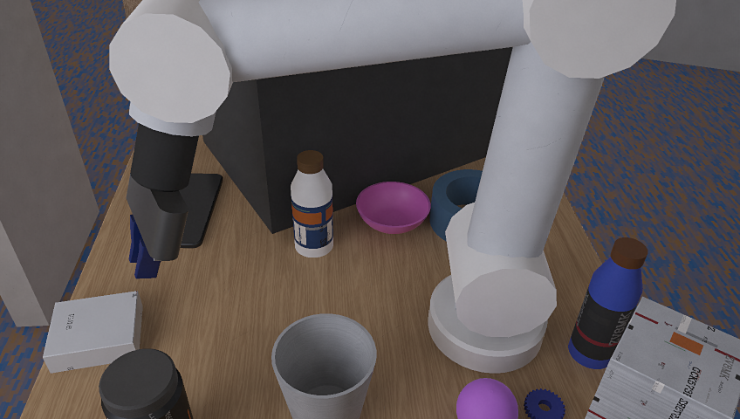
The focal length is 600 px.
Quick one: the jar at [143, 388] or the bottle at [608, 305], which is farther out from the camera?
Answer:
Between the jar at [143, 388] and the bottle at [608, 305], the one that lies farther from the camera is the bottle.
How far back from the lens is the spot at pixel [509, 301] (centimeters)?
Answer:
The camera is separated from the spot at pixel [509, 301] by 57.3 centimeters.
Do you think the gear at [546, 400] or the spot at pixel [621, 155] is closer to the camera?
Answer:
Out of the gear at [546, 400] and the spot at pixel [621, 155], closest to the camera is the gear at [546, 400].
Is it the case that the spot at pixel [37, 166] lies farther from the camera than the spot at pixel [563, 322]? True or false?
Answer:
true
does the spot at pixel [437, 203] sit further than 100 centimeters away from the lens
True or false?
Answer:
false
